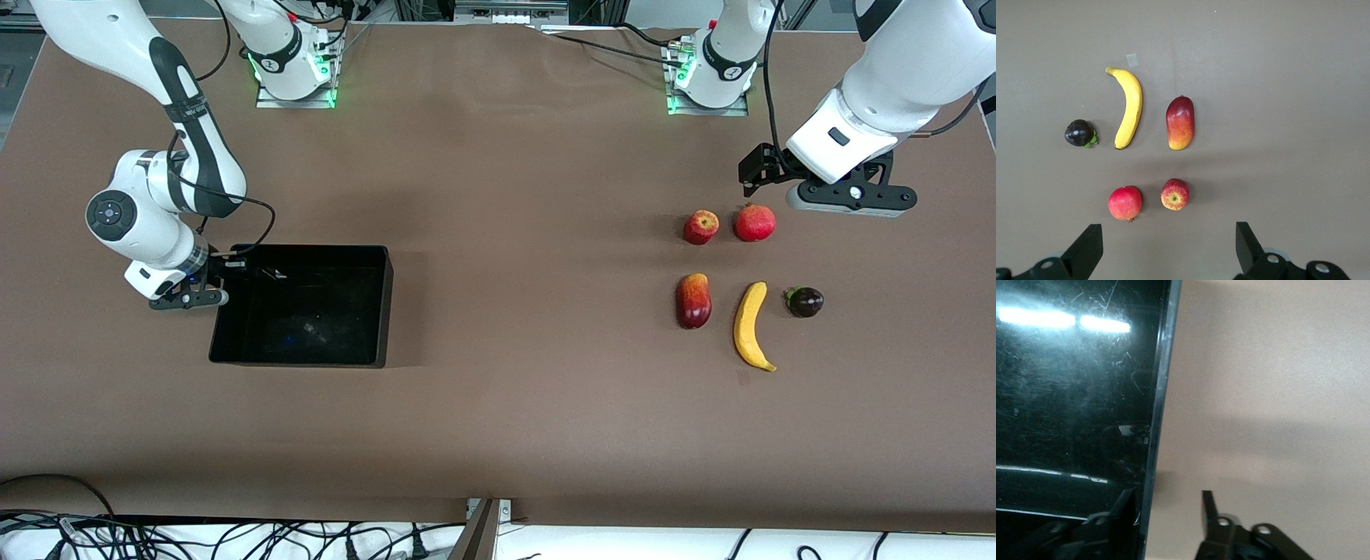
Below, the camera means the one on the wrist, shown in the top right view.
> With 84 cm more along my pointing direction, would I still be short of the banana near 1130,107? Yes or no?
no
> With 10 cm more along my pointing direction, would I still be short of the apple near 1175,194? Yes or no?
yes
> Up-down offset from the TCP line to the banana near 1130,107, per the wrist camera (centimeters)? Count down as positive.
-11.1
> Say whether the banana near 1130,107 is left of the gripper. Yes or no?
yes
